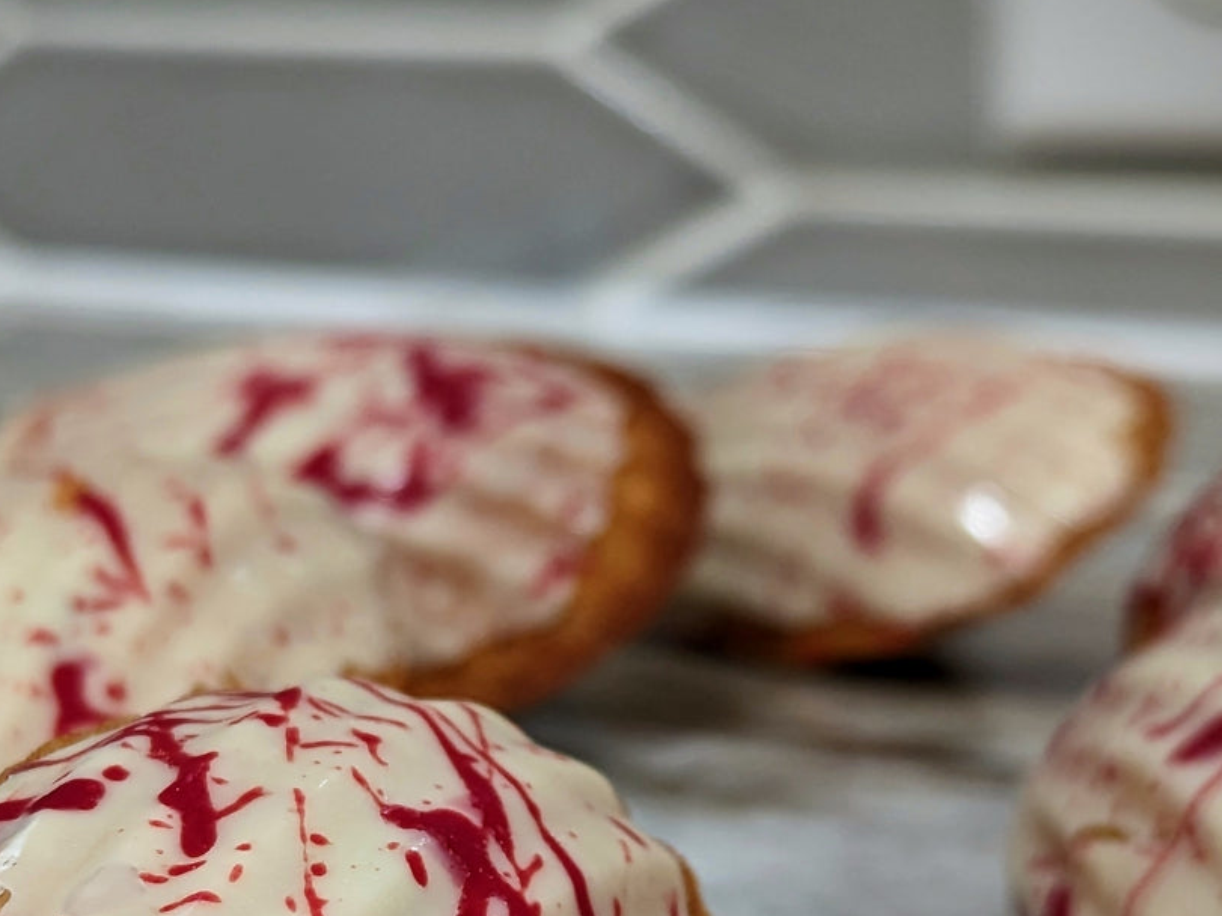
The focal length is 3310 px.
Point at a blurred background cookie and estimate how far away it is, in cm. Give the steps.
Pixel: (909, 487)
Endpoints: (699, 556), (1165, 409)
Size in the image = √((1165 - 699)² + (556 - 409)²) = 489 px
Real size ≈ 4.8 cm
Depth = focal length · real size / size in the image = 3310 · 4.8 / 489 = 32.5 cm
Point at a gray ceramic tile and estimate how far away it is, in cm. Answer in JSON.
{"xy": [308, 164], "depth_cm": 44.9}
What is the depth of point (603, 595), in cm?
30.5
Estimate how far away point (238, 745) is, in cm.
22.5
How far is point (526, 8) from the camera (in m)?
0.42
